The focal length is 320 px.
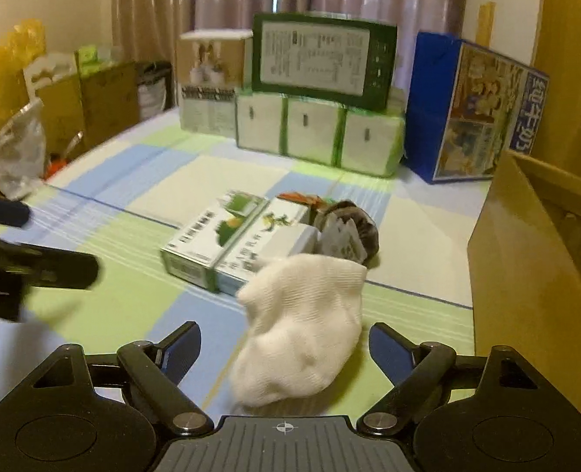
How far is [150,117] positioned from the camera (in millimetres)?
1400

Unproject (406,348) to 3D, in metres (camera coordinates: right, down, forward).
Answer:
(0.039, 0.037, 0.100)

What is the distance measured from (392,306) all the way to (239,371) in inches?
5.99

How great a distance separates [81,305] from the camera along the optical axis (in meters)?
0.242

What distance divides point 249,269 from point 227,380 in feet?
0.300

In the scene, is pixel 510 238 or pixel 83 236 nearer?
pixel 510 238

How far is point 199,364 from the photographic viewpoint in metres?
0.214

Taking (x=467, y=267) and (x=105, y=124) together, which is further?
(x=105, y=124)

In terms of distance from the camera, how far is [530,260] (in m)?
0.171

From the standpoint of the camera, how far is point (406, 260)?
32.1 centimetres

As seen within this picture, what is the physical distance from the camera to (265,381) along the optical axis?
165 millimetres

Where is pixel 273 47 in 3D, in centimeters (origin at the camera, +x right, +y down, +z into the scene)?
(-2.3, -26.8, 40.8)

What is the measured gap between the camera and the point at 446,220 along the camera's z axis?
38.8cm

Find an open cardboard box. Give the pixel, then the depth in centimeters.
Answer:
(545, 296), 14.0 centimeters

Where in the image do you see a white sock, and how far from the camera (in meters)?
(302,331), 0.177 meters

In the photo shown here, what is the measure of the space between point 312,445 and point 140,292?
0.253m

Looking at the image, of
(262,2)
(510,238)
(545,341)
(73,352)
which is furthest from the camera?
(262,2)

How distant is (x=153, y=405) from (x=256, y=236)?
23.8 cm

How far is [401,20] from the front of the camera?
44.21 inches
